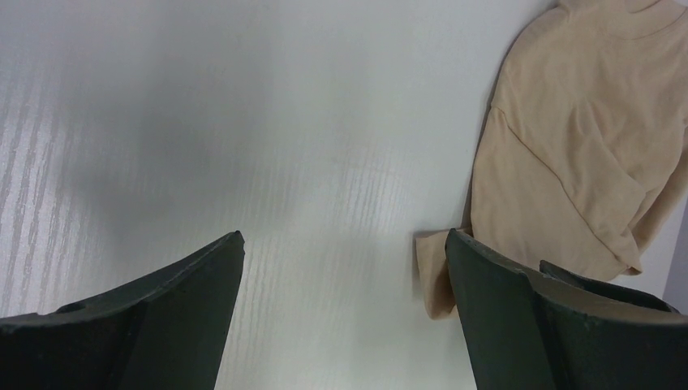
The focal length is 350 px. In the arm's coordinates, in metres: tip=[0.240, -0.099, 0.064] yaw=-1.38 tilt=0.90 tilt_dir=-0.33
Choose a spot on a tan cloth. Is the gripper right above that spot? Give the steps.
Tan cloth: pixel (581, 175)
Going straight down, the gripper lands at: (291, 217)
Gap right in the picture ≈ 0.277 m
Gap up in the picture ≈ 0.016 m
Picture right, in the arm's axes = (cos(yaw), sin(yaw)) = (cos(-1.38), sin(-1.38)) = (0.190, -0.982)
Picture up, in the arm's axes = (-sin(yaw), cos(yaw)) = (0.982, 0.190)
Move = gap right × picture right + gap up × picture up = 0.277 × (0.190, -0.982) + 0.016 × (0.982, 0.190) = (0.068, -0.269) m
Goal = tip + move = (0.240, -0.099) + (0.068, -0.269) = (0.308, -0.368) m
Length of the move = √(0.068² + (-0.269)²) = 0.277 m
Lined up (within 0.02 m)? 0.277 ≥ 0.02, so no
